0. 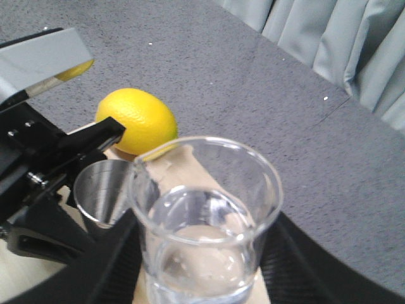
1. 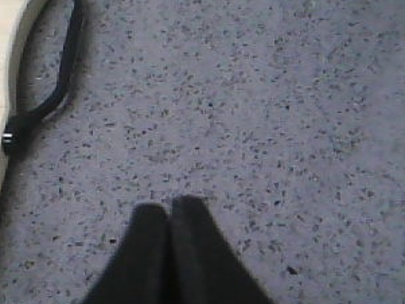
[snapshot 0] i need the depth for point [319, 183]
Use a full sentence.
The camera sees point [319, 183] at a depth of 15.4 inches.
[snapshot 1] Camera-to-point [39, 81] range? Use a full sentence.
From the lens, point [39, 81] is about 12.2 inches away.
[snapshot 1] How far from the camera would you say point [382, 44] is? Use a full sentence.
Measured from the camera, point [382, 44] is 12.4 inches away.
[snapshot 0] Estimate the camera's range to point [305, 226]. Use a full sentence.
Point [305, 226] lies at roughly 13.7 inches from the camera.
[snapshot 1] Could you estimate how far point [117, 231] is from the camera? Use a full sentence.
The distance from the camera to point [117, 231] comes out to 10.8 inches.
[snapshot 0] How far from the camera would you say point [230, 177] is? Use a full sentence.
Point [230, 177] has a depth from the camera of 4.6 inches.
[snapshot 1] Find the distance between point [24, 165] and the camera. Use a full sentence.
The depth of point [24, 165] is 11.4 inches.
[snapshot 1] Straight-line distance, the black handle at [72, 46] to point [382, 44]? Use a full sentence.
Taking depth into account, the black handle at [72, 46] and point [382, 44] are 5.8 inches apart.
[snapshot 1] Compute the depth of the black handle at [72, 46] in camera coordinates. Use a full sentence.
The black handle at [72, 46] appears at a camera distance of 12.1 inches.
